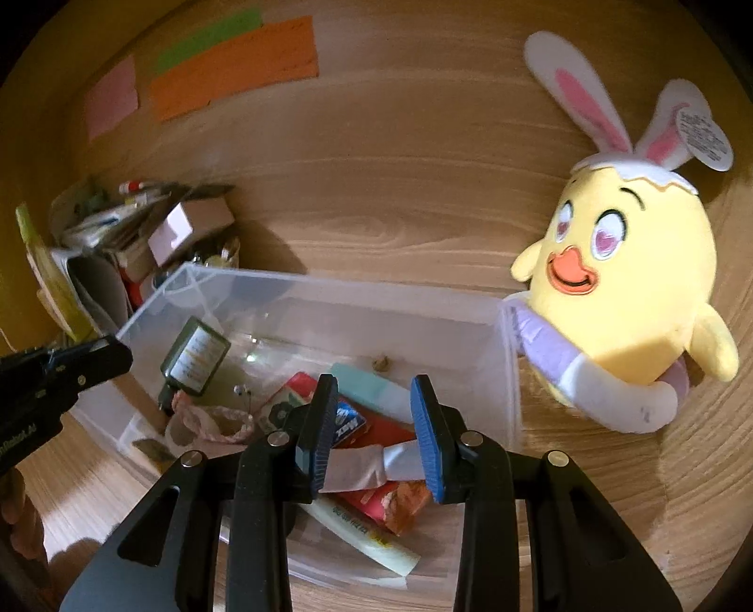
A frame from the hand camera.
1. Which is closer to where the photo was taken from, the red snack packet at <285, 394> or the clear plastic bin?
red snack packet
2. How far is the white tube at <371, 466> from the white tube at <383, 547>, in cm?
4.9
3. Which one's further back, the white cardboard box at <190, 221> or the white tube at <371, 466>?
white cardboard box
